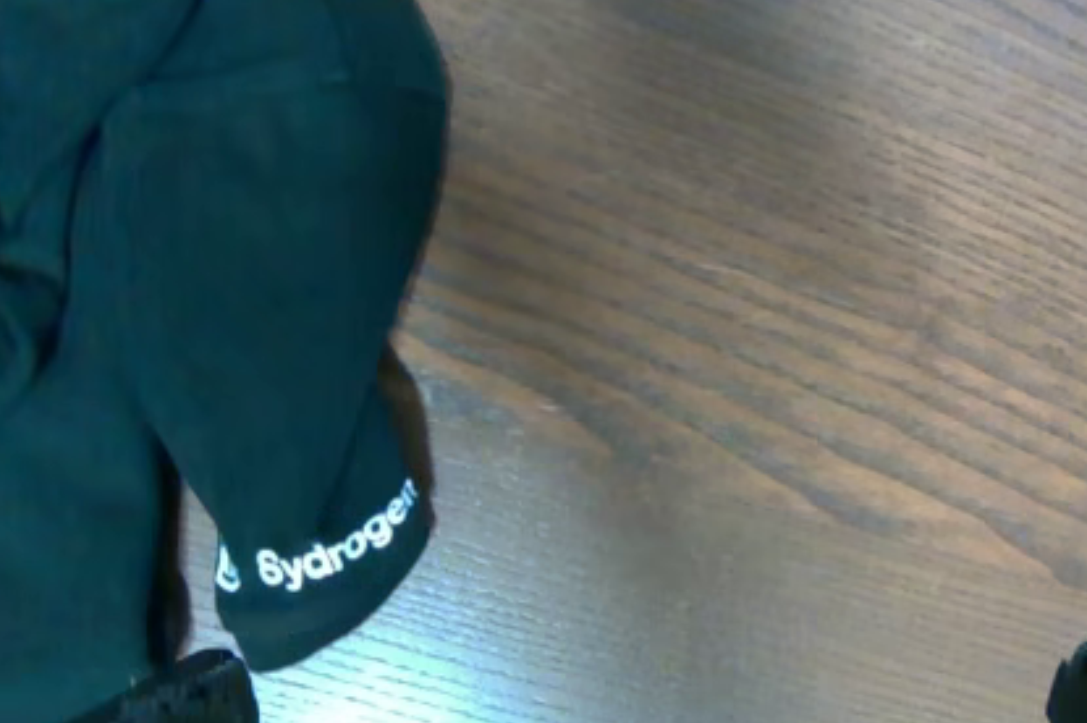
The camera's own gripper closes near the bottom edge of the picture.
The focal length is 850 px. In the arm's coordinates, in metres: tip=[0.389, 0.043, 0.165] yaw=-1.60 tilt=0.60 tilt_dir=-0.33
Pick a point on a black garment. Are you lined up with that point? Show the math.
Black garment: at (129, 100)
Where the gripper would land if lowered straight down: (541, 558)
Error right in the picture ≈ -0.120 m
Error up in the picture ≈ 0.129 m
Picture right, in the arm's axes = (cos(yaw), sin(yaw)) = (cos(-1.60), sin(-1.60)) = (-0.029, -1.000)
Picture up, in the arm's axes = (-sin(yaw), cos(yaw)) = (1.000, -0.029)
Move = error right × picture right + error up × picture up = -0.120 × (-0.029, -1.000) + 0.129 × (1.000, -0.029) = (0.132, 0.116) m
New position = tip + move = (0.389, 0.043) + (0.132, 0.116) = (0.521, 0.159) m
Distance to move = √(0.132² + 0.116²) = 0.176 m
Lined up (within 0.02 m)? 0.176 ≥ 0.02, so no
